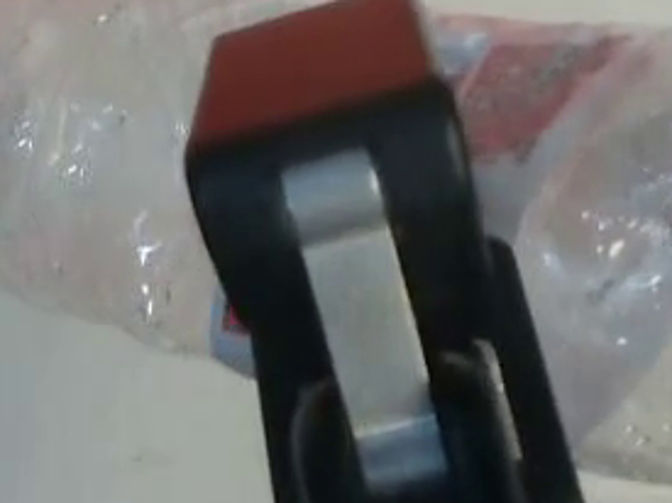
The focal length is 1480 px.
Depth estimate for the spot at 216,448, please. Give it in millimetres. Around 678 millimetres
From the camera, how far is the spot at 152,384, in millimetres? Around 650 millimetres
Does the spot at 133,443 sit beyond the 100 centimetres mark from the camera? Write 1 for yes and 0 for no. 0
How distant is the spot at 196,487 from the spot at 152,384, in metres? Around 0.065 metres
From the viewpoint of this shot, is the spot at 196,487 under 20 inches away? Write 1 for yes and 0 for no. 0
